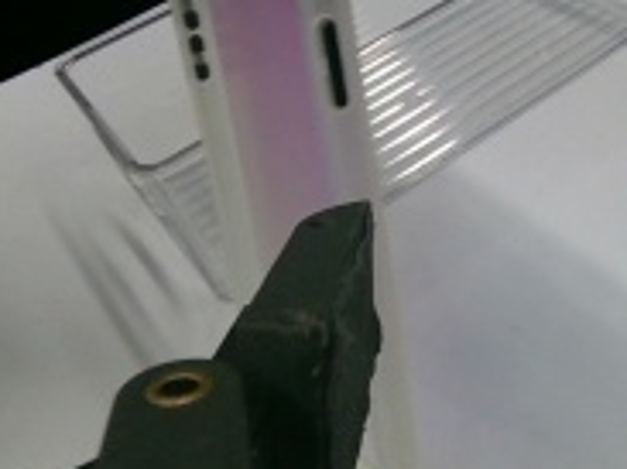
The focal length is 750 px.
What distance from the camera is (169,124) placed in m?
0.389

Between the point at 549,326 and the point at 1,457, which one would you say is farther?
the point at 1,457

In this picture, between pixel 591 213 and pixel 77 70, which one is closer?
pixel 591 213

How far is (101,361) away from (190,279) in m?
0.045

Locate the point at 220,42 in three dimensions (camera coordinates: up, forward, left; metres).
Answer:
(0.047, 0.188, 0.022)

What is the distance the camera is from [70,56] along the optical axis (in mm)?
322

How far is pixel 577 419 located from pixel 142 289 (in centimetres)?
18.2

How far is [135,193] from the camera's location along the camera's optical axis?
0.365 meters

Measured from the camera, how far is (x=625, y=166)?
0.292 m

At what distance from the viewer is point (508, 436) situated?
0.230 m

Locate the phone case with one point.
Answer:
(275, 46)

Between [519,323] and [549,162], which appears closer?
[519,323]

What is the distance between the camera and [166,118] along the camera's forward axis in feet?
1.285

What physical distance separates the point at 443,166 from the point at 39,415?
0.600 ft

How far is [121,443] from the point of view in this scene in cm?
6.6

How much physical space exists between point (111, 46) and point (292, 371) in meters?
0.287

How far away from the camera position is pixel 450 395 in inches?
9.70

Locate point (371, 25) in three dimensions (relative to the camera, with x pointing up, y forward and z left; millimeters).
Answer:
(116, 413, -33)
